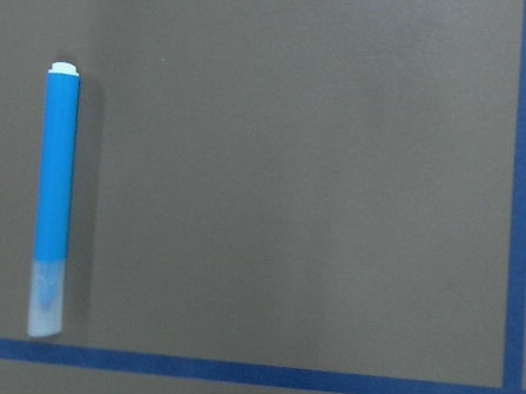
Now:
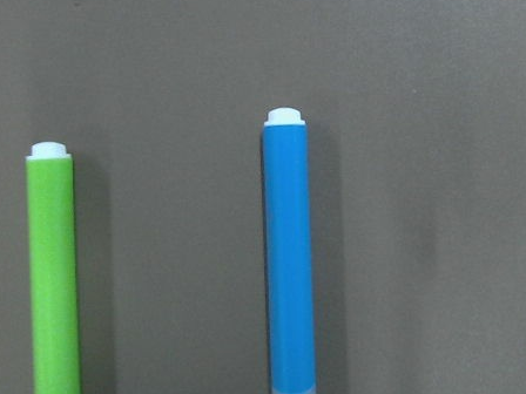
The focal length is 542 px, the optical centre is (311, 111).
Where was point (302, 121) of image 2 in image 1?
[76, 73]
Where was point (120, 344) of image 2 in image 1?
out of view
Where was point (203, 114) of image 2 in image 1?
[11, 63]
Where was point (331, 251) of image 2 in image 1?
[91, 168]
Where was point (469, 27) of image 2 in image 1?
[208, 17]
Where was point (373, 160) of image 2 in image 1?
[129, 106]
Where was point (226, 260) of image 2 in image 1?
[14, 169]
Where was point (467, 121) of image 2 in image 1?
[199, 84]
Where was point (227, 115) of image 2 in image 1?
[28, 65]
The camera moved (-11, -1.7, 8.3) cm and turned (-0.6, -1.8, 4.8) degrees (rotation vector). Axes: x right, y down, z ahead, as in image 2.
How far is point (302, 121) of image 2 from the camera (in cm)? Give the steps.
Match in image 1: (76, 73)
Lens distortion: small
With the camera's turn undone = (76, 73) rotated by (0.6, 1.8, -4.8) degrees = (93, 87)
Disparity in x = 93 - 302 = -209 px
Pixels from centre = 93 - 311 = -218 px
Depth = (focal length * move right - pixels from centre * move ahead) / disparity = (542 * (-11) - (-218) * 8.3) / (-209) = (-5962 - (-1809.4)) / (-209) = -4152.6 / (-209) = 19.9 cm
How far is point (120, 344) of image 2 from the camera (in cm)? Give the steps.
Match in image 1: out of view, so can't triangulate
Depth by eye ≈ 20.1 cm
